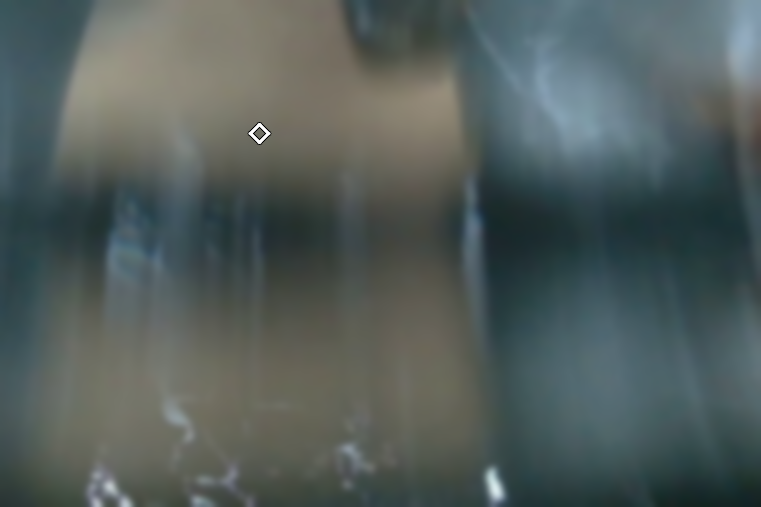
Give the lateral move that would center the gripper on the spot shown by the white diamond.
0.9 centimeters left, approximately.
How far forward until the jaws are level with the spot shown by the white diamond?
Something like 3.4 centimeters.
